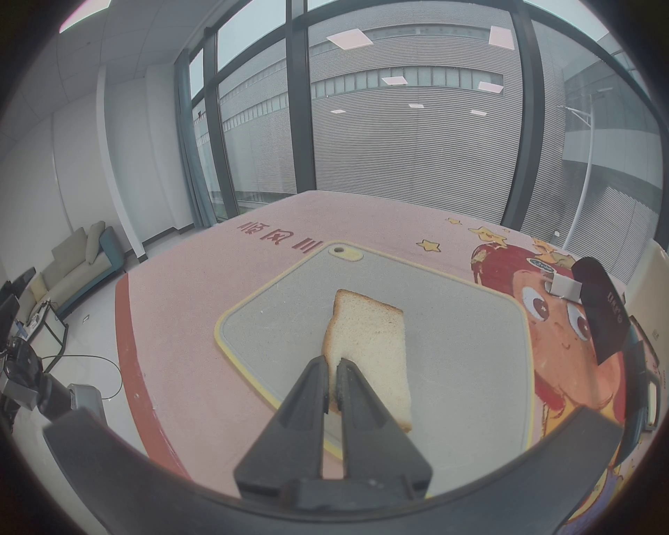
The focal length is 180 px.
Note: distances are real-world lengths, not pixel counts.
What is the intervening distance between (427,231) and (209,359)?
355 millimetres

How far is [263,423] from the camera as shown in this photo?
8.6 centimetres

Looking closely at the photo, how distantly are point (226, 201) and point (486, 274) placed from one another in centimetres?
275.1

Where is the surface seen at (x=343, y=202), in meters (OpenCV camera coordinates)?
(0.025, -0.171, 0.462)

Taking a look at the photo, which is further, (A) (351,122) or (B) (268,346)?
(A) (351,122)

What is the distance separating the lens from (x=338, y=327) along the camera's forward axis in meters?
0.105

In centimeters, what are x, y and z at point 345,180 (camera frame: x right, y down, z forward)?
(8.8, -67.2, 131.3)

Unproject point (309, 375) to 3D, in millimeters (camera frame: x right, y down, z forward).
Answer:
(-11, 47, 73)

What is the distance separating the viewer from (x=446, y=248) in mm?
253

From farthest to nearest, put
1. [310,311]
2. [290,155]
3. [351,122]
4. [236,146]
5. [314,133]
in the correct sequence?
[236,146] > [290,155] > [314,133] > [351,122] > [310,311]

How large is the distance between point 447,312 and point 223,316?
0.211 metres

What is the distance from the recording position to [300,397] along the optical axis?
0.060 meters

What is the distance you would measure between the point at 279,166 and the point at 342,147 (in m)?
0.666

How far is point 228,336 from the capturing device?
138 millimetres

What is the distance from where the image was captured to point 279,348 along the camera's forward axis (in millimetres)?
130

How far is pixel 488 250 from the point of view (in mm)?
246

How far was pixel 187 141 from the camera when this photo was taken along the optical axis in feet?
5.845

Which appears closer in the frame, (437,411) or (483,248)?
(437,411)

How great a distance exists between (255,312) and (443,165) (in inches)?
48.22

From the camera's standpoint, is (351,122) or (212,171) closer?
(351,122)

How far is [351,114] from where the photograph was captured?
100.7 centimetres

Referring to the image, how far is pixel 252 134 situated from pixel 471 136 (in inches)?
74.39

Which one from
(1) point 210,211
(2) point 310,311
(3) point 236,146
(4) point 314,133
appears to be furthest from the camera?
(1) point 210,211
